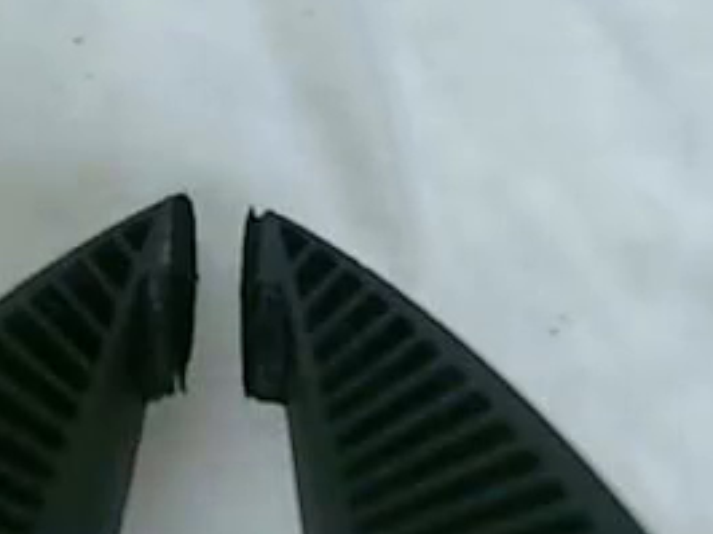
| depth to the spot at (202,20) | 0.132 m |
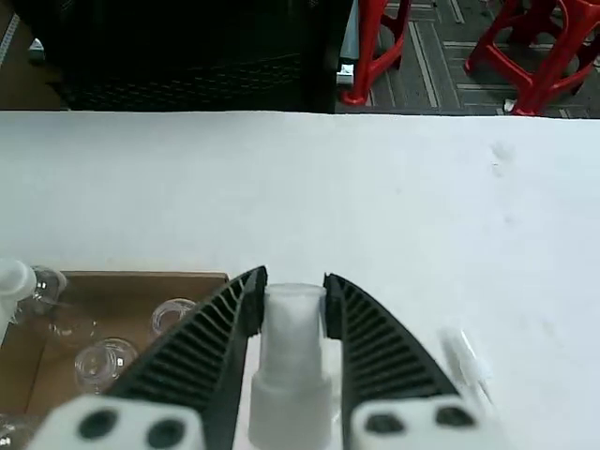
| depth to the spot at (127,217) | 0.425 m |
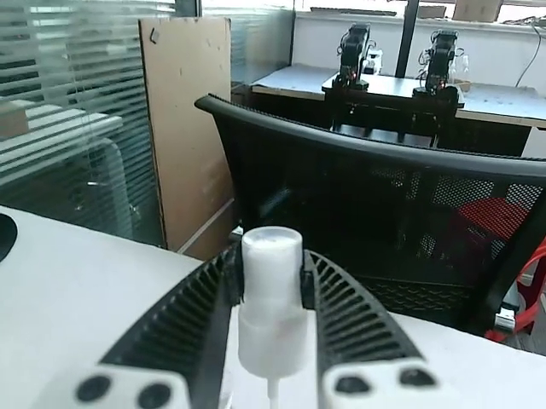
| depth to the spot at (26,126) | 0.770 m |
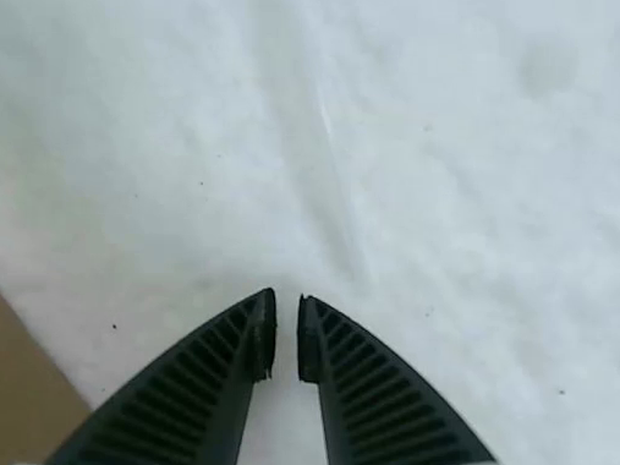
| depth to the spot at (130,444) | 0.088 m |
